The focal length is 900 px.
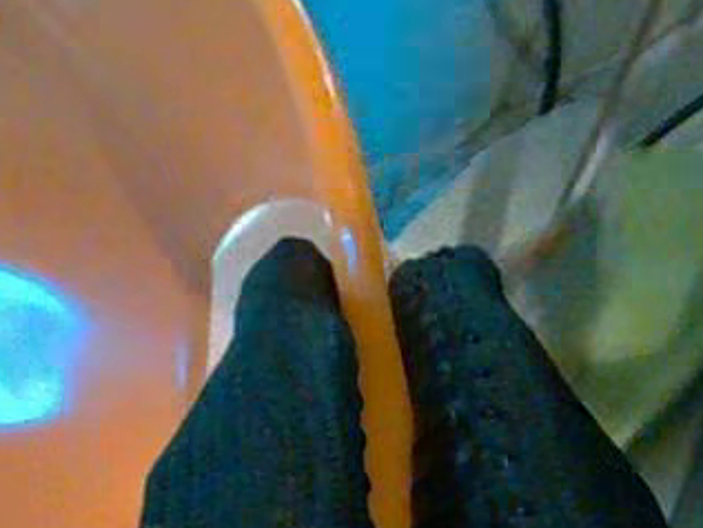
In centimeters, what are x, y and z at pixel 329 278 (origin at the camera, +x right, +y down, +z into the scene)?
(-0.2, 0.1, 8.8)

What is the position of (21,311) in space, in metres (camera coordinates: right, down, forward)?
(-0.079, 0.011, 0.208)

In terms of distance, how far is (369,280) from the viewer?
0.289 feet

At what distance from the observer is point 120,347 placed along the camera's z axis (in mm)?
200

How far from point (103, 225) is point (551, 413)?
0.146 metres

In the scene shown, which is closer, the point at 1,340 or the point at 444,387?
the point at 444,387

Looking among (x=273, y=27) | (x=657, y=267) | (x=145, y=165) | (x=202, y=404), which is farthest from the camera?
(x=657, y=267)

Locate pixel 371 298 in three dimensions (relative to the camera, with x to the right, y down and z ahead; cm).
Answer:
(0.2, 0.3, 8.7)

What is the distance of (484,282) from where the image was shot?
3.36 inches

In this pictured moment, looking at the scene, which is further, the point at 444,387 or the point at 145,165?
the point at 145,165

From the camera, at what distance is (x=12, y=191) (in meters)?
0.198

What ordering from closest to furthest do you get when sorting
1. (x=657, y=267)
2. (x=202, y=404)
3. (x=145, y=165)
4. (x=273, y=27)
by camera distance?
(x=202, y=404)
(x=273, y=27)
(x=145, y=165)
(x=657, y=267)

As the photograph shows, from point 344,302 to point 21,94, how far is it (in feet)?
0.411

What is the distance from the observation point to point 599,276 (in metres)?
0.310

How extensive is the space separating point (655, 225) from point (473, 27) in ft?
0.562

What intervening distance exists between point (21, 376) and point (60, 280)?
2.6 cm

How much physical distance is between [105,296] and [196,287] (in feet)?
0.079

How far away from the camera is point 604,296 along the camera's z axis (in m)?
0.319

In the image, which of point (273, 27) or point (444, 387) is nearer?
point (444, 387)

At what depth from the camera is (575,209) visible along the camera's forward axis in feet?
0.971

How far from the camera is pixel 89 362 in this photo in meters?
0.203

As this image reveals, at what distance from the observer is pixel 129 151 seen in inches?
7.19

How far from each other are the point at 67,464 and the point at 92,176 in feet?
0.223
